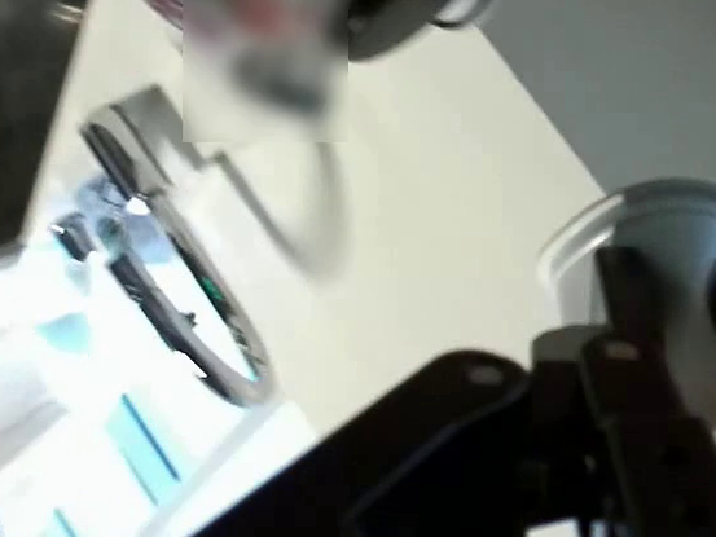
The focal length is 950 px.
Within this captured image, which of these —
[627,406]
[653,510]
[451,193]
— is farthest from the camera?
[451,193]

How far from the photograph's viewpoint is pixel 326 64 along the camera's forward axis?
403mm

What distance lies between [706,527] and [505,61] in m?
0.669

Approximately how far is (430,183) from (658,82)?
0.218 metres

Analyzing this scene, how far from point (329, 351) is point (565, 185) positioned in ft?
1.407

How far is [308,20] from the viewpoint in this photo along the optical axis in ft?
1.274

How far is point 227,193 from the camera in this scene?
1106mm

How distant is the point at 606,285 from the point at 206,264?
1.039m

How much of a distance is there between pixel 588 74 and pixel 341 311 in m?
0.404

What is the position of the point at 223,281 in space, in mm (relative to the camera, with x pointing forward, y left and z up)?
(1171, 155, -14)

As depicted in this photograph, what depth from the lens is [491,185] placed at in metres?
0.791

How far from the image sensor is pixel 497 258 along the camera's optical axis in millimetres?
822

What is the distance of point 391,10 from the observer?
401 mm

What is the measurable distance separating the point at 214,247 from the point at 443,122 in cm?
45.7

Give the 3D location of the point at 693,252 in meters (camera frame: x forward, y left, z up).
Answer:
(0.163, -0.060, 0.003)

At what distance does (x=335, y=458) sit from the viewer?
105 mm

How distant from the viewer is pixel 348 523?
96 mm

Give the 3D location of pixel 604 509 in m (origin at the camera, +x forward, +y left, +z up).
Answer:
(0.107, -0.028, -0.028)

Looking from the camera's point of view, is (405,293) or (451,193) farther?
(405,293)

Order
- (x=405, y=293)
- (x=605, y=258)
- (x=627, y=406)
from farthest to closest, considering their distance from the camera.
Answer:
(x=405, y=293)
(x=605, y=258)
(x=627, y=406)

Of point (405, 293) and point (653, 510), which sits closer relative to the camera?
point (653, 510)

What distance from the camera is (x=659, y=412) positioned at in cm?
10.5

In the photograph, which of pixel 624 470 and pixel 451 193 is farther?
pixel 451 193
